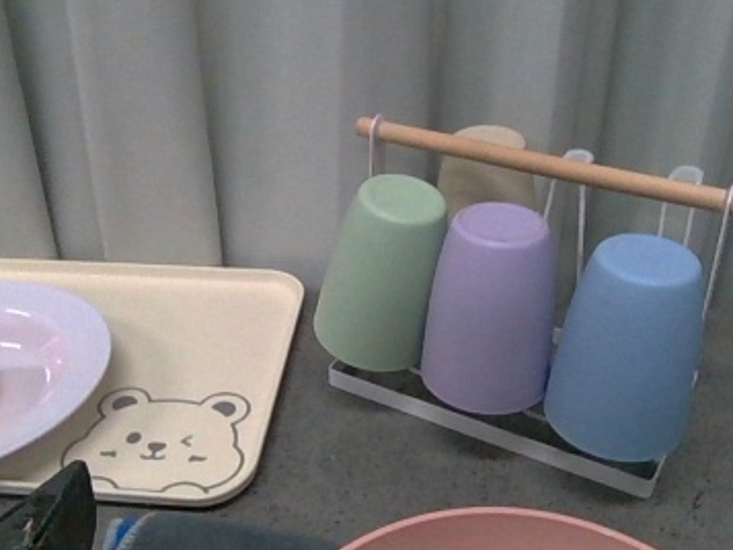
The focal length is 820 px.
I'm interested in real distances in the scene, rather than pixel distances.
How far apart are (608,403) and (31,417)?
342 millimetres

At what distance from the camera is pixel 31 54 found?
62.9cm

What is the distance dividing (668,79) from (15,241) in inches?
21.70

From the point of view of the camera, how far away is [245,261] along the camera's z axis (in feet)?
2.349

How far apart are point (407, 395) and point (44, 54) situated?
0.381 meters

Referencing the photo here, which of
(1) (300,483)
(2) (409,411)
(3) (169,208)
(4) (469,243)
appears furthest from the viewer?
(3) (169,208)

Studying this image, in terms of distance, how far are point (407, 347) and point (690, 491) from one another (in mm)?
193

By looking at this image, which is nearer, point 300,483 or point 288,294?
point 300,483

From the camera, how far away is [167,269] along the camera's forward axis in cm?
70.4

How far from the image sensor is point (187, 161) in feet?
2.118

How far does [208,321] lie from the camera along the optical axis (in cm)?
64.7

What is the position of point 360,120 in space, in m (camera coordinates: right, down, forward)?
(-0.005, -0.104, 0.556)

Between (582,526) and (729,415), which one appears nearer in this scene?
(582,526)

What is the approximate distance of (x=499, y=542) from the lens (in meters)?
0.345

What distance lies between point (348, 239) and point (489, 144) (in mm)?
112

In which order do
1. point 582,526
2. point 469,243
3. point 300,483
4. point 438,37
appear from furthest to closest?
point 438,37, point 300,483, point 469,243, point 582,526

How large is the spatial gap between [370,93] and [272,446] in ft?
0.873

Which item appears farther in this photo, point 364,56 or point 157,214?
point 157,214

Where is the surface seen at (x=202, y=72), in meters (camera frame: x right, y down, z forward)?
(-0.127, -0.155, 0.630)

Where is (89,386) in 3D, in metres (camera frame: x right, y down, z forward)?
(-0.180, 0.073, 0.525)

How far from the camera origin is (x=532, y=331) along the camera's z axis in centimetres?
45.0

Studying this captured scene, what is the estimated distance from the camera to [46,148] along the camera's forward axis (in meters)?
0.671

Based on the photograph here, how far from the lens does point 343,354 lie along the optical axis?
510 millimetres
